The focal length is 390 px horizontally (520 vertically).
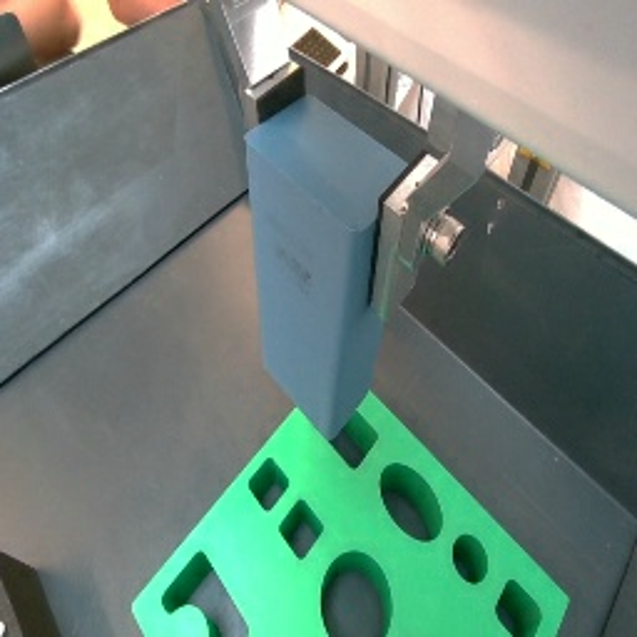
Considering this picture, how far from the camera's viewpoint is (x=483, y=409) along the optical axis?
40.7 cm

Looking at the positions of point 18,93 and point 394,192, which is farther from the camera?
point 18,93

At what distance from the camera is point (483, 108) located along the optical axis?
0.07 metres

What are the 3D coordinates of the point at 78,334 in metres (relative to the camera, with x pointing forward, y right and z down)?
(0.465, -0.281, 0.015)

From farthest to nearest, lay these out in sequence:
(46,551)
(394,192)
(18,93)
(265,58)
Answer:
(18,93) > (46,551) > (265,58) > (394,192)

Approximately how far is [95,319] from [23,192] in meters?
0.13

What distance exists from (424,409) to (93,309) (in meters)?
0.40

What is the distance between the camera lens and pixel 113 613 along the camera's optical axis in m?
0.33

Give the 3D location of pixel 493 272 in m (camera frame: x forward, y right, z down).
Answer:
(0.369, 0.174, -0.033)

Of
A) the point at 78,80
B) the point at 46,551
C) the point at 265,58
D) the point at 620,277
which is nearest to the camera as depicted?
the point at 265,58

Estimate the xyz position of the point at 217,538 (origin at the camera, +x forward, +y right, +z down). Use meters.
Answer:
(0.305, -0.074, 0.131)

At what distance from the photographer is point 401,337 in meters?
0.45

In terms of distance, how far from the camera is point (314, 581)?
290 mm

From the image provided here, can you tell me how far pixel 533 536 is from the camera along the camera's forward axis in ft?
1.14

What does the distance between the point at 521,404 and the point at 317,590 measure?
255 mm

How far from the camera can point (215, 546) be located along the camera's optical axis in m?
0.30

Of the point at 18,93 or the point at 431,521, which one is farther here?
the point at 18,93

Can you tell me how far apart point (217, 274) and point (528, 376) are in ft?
1.21

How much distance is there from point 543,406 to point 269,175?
0.37 meters

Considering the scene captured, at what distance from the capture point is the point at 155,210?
1.691 feet

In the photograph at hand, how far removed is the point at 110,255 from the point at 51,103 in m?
0.14

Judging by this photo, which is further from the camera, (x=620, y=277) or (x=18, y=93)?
(x=18, y=93)

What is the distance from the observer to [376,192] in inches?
4.48
